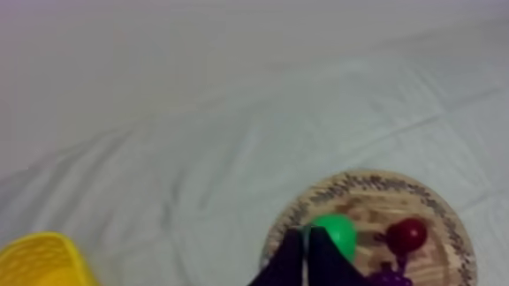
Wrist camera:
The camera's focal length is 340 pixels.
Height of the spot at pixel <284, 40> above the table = 7.3 cm
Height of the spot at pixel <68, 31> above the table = 21.4 cm
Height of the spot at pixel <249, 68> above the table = 3.0 cm
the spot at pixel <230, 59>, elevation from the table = 6.4 cm
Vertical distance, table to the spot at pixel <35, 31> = 23.6 cm
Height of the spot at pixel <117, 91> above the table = 7.8 cm
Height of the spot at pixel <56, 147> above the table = 1.6 cm
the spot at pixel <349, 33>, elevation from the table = 5.4 cm
